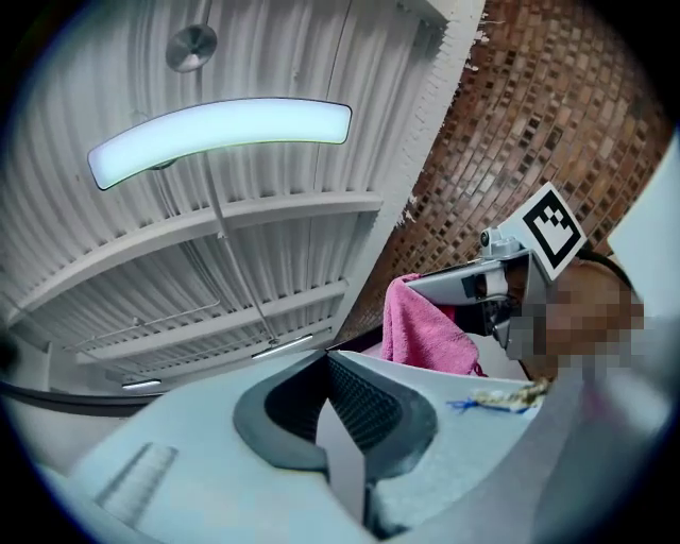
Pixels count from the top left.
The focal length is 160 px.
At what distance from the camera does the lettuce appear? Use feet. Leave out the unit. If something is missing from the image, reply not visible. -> not visible
